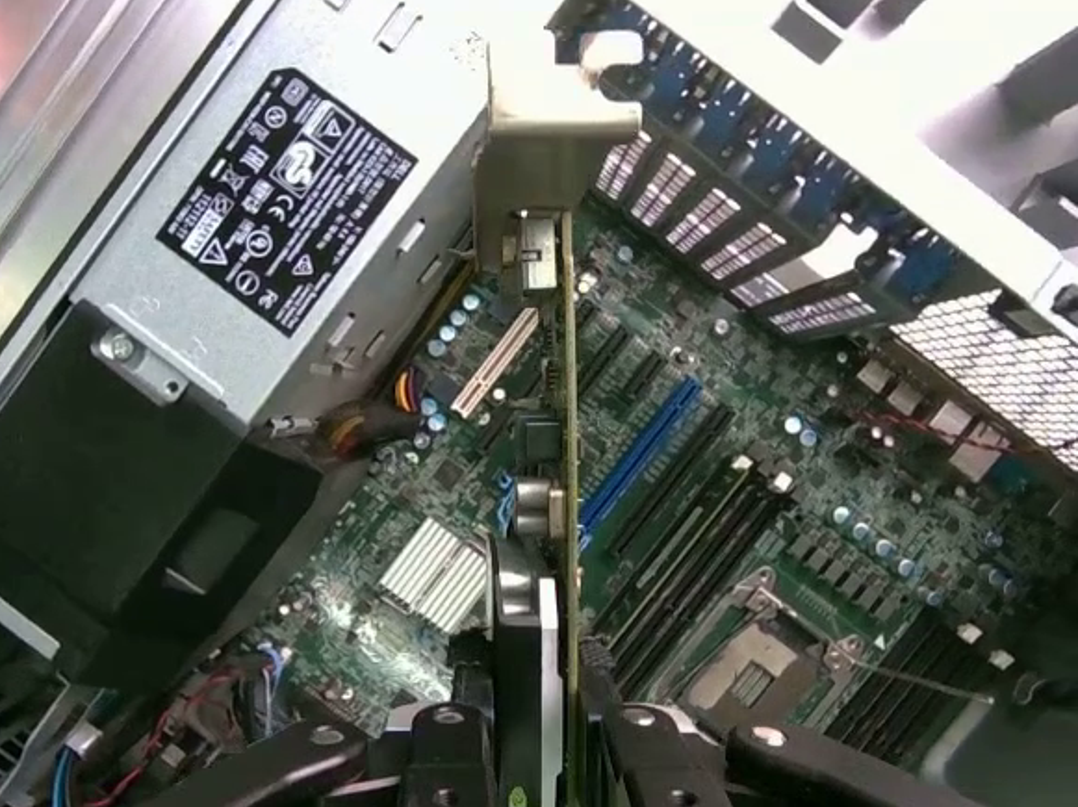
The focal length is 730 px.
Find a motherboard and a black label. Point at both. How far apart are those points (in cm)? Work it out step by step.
Motherboard: at (804, 561), depth ≈ 35.6 cm
Black label: at (288, 195), depth ≈ 21.3 cm
Difference across the image ≈ 25.2 cm
Depth difference = 35.6 − 21.3 = 14.3 cm
Distance = √(difference across the image² + depth difference²) = √(25.2² + 14.3²) = 29.0 cm
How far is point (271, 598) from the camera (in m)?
0.34
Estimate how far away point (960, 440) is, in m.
0.33
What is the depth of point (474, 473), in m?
0.36
